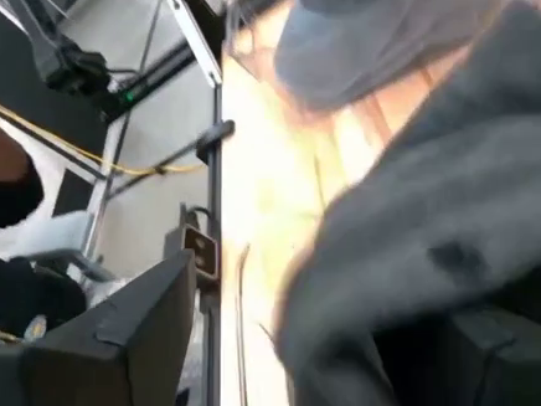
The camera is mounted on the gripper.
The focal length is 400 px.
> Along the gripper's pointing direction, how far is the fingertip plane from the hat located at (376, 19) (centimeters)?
24.4 cm.
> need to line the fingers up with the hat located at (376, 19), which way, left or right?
Right.
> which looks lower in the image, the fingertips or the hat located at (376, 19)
The fingertips.
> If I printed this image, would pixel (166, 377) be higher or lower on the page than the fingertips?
Lower.
